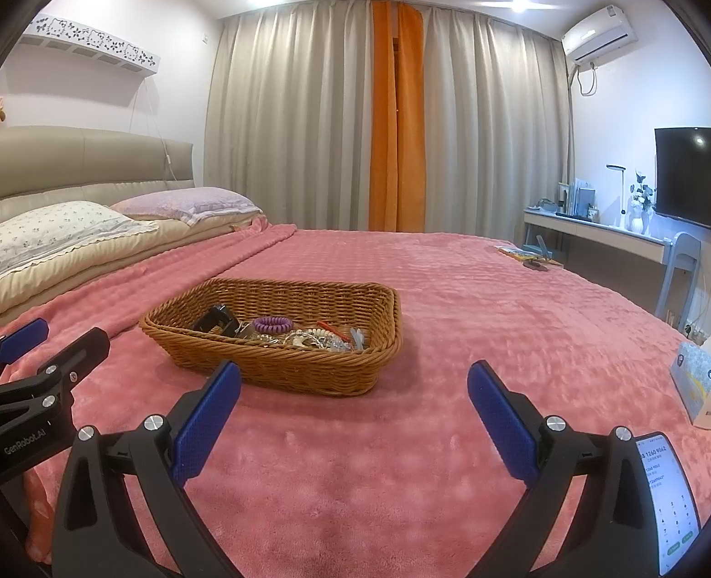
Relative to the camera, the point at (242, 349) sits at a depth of 21.9 cm.
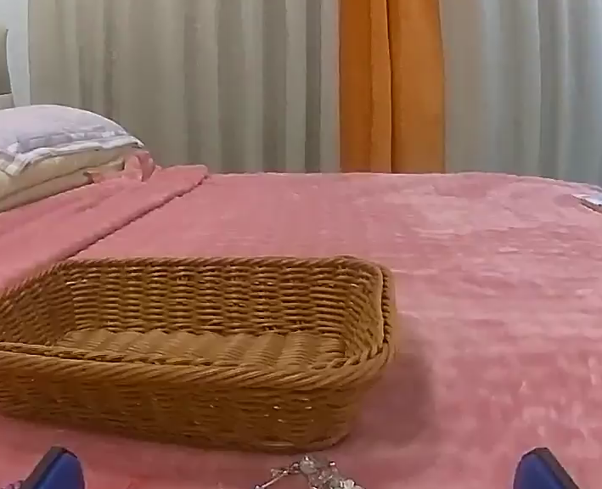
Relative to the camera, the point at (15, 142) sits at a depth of 91.3 cm.
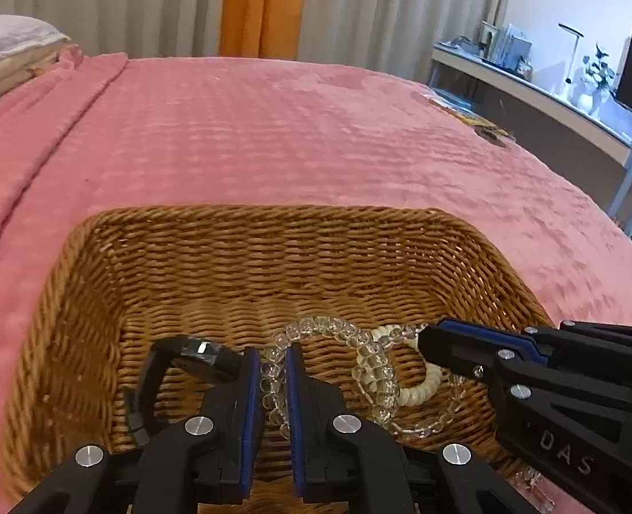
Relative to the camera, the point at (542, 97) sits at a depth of 122.3 cm.
